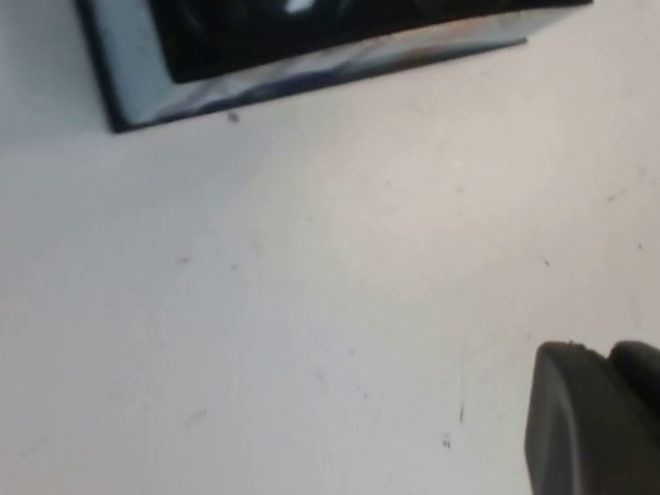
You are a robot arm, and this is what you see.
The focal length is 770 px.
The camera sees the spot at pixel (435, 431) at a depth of 25.3cm.
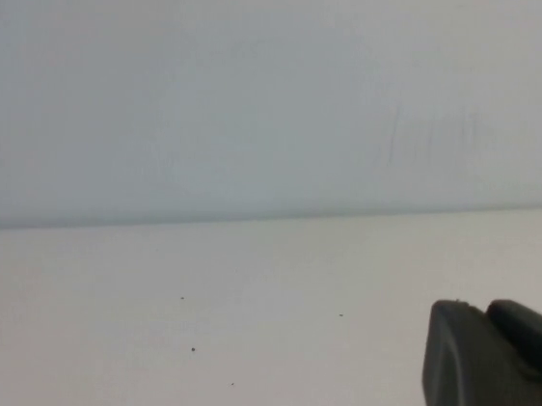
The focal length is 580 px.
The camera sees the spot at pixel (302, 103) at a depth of 74.0cm.
